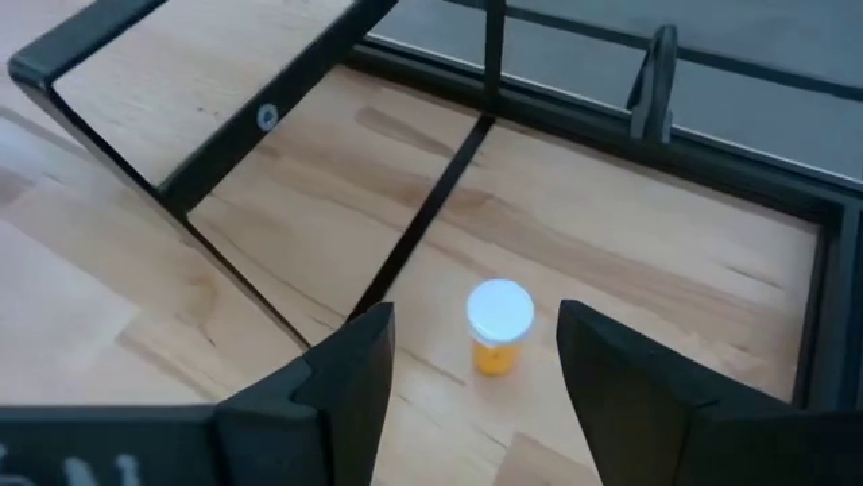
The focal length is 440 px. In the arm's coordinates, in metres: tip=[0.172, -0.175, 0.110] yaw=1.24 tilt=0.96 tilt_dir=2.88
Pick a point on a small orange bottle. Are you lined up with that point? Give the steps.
Small orange bottle: at (499, 324)
Spot straight below the gripper: (486, 422)
Error right in the image ≈ 0.008 m
Error up in the image ≈ 0.024 m
Image right, in the arm's axes = (cos(yaw), sin(yaw)) = (cos(1.24), sin(1.24)) = (0.325, 0.946)
Image up, in the arm's axes = (-sin(yaw), cos(yaw)) = (-0.946, 0.325)
Move = error right * image right + error up * image up = 0.008 * (0.325, 0.946) + 0.024 * (-0.946, 0.325) = (-0.020, 0.015) m
Goal = tip + move = (0.172, -0.175) + (-0.020, 0.015) = (0.152, -0.160) m
Length of the move = sqrt((-0.020)^2 + 0.015^2) = 0.025 m
Lined up (within 0.02 m)? 0.025 >= 0.02, so no
